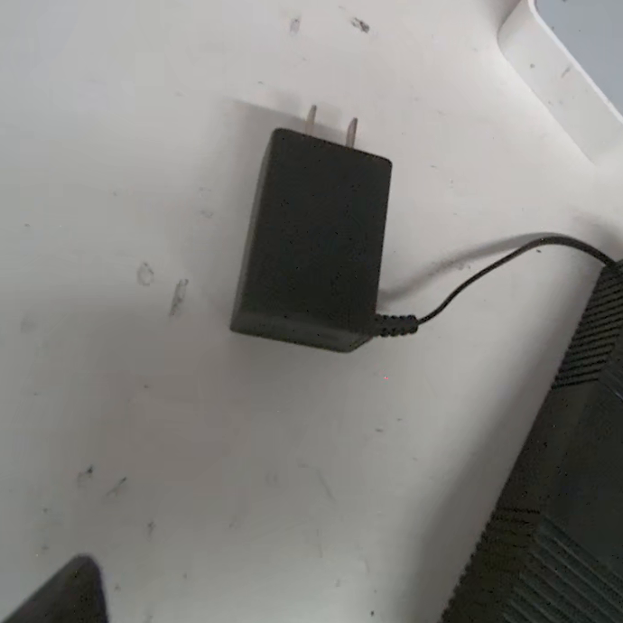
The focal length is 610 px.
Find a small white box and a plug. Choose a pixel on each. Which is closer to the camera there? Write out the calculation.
Small white box: at (621, 34), depth ≈ 22.8 cm
Plug: at (320, 211), depth ≈ 16.1 cm
Comparison: 16.1 < 22.8
Closer to the camera: plug
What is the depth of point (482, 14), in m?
0.238
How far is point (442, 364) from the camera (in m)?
0.186
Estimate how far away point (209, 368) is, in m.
0.163
